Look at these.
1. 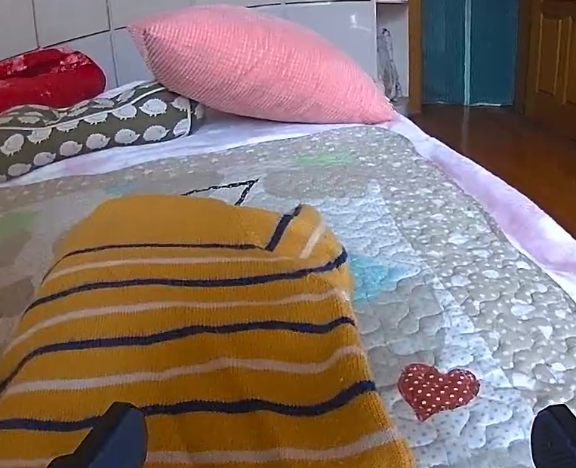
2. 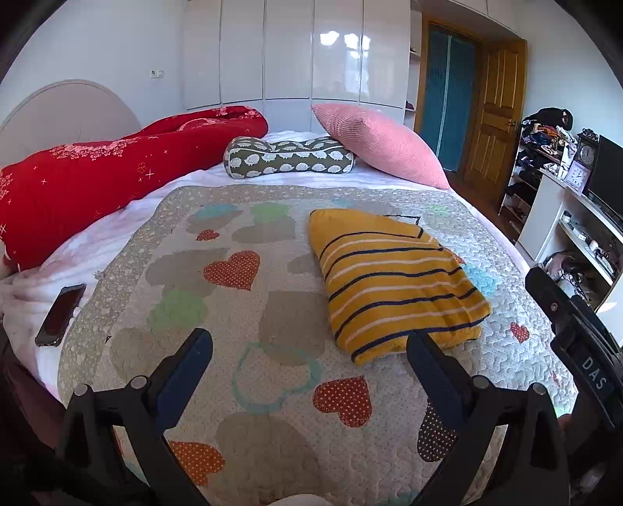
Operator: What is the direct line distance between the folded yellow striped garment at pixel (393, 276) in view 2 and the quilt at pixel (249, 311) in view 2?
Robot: roughly 18.6 cm
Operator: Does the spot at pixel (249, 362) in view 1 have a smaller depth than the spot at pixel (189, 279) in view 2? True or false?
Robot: true
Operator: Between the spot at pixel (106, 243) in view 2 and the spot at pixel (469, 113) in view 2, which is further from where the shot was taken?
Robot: the spot at pixel (469, 113) in view 2
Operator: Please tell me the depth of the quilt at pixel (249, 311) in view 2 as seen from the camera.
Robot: roughly 30.2 cm
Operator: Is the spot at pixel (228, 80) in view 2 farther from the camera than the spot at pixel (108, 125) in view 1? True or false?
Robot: true
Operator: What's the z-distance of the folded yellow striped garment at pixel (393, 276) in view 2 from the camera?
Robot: roughly 27.2 cm
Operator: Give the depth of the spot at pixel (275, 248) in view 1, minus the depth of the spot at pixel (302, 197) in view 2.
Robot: -28.3 cm
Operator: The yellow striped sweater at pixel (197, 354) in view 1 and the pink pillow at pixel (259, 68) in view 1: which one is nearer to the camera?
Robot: the yellow striped sweater
